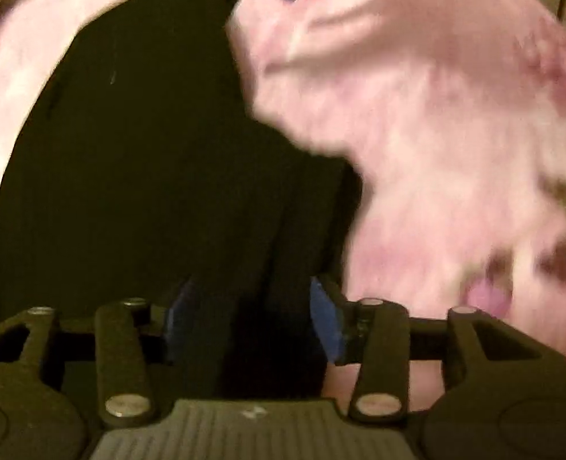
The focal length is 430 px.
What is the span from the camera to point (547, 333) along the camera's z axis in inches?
6.90

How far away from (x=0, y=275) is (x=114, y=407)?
0.310 meters

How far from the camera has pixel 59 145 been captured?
13.97 inches

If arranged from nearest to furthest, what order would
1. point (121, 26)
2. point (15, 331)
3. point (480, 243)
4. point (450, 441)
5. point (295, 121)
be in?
point (450, 441) → point (15, 331) → point (480, 243) → point (295, 121) → point (121, 26)

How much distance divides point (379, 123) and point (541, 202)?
11.9cm

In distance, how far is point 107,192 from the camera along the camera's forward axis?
0.307 metres

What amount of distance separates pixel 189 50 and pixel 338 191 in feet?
0.731

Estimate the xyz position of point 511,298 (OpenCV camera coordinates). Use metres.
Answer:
(0.114, 0.036, 0.192)

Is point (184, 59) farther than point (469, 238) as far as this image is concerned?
Yes

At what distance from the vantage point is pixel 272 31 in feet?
1.223

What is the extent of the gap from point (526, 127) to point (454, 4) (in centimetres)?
15.2

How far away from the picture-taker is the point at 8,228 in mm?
320

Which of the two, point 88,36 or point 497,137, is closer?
point 497,137

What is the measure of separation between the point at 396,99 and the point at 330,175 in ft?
0.267

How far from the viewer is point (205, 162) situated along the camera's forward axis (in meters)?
0.292

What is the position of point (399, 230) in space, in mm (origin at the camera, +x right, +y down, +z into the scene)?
(64, 1, 233)

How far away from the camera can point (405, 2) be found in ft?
1.102

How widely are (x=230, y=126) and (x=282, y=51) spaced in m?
0.101

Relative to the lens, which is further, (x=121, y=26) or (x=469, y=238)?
(x=121, y=26)

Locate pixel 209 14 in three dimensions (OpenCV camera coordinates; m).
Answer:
(-0.072, -0.215, 0.387)

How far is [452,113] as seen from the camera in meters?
0.260

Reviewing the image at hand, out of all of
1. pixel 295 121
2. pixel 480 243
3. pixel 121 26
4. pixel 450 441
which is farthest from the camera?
pixel 121 26

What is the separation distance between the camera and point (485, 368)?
71mm
